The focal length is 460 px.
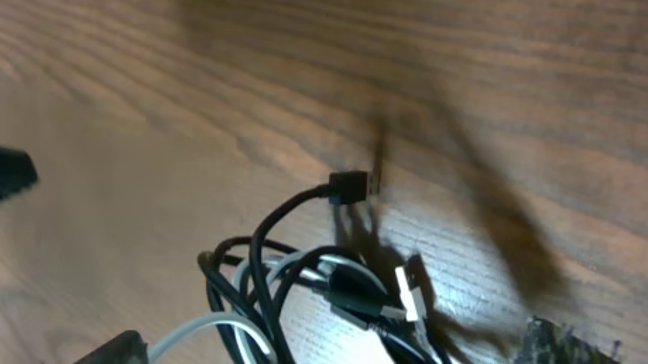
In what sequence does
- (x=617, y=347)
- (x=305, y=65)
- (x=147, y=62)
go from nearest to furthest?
(x=617, y=347) → (x=305, y=65) → (x=147, y=62)

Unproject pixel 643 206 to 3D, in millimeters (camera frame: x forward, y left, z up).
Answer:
(178, -125, -10)

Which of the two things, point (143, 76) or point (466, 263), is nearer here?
point (466, 263)

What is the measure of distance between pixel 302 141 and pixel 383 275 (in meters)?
0.08

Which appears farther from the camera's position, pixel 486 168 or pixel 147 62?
pixel 147 62

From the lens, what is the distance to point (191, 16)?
0.949ft

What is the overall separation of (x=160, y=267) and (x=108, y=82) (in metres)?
0.14

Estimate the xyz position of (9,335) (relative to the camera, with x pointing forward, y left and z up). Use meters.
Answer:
(0.435, 0.308, -0.150)

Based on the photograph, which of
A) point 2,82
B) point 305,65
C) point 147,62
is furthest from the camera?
point 2,82

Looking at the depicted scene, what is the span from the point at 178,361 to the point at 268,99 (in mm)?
195

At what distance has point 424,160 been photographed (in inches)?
8.67

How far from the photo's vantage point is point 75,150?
359mm

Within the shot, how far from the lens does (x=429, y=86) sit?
0.713ft

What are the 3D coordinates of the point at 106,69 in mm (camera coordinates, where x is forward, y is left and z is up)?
(333, 157, 81)

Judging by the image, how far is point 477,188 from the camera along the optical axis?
208 mm

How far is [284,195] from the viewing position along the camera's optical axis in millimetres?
261

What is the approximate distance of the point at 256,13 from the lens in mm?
264

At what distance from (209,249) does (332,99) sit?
0.416ft

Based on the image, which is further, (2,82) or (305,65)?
(2,82)

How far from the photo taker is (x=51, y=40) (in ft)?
1.20

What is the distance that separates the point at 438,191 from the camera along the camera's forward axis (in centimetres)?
21.8

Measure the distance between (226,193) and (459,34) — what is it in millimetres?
160

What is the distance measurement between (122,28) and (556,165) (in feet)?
0.94
